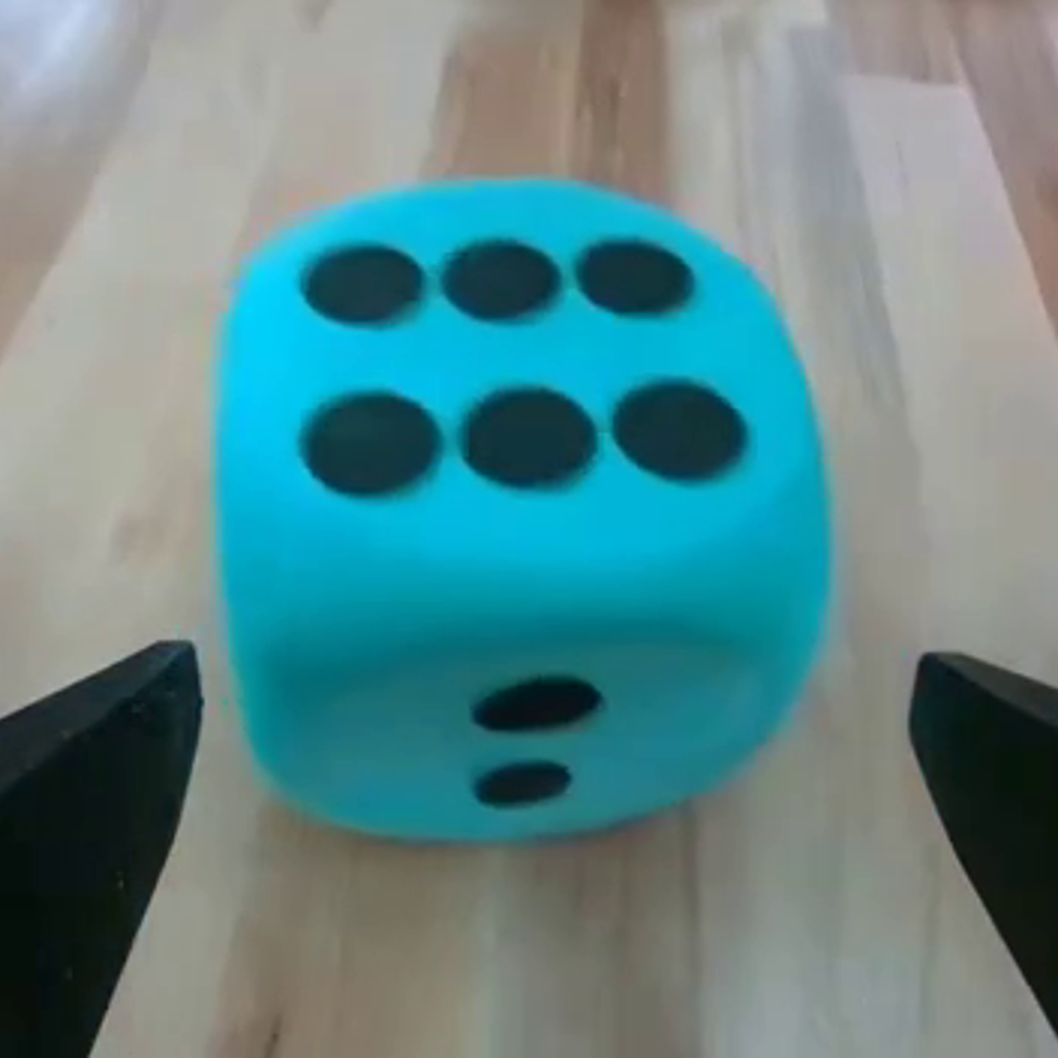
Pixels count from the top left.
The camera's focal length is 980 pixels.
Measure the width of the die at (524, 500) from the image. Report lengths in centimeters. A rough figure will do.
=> 7 cm
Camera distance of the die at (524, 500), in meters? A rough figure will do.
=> 0.11 m
